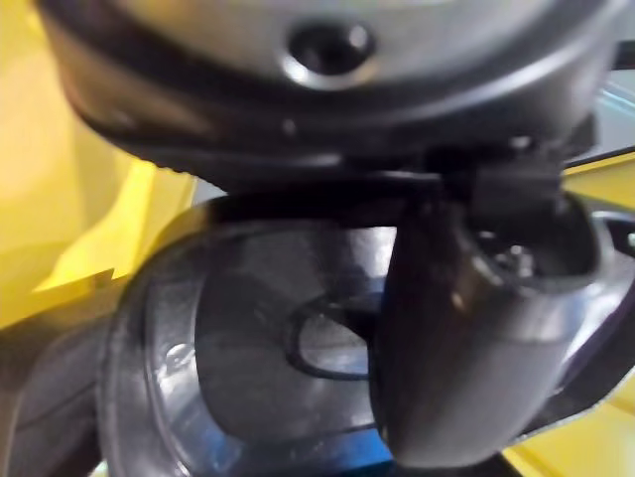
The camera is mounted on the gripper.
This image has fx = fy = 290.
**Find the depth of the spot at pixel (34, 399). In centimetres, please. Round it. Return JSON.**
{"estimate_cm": 6}

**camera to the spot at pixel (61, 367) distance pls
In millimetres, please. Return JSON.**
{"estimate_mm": 68}

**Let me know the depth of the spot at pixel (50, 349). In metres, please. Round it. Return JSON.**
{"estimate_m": 0.07}

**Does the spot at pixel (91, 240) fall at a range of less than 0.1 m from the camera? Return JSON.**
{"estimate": false}

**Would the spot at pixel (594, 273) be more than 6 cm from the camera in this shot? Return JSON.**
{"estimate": false}

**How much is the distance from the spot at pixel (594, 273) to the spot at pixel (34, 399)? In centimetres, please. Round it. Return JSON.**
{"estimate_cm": 11}

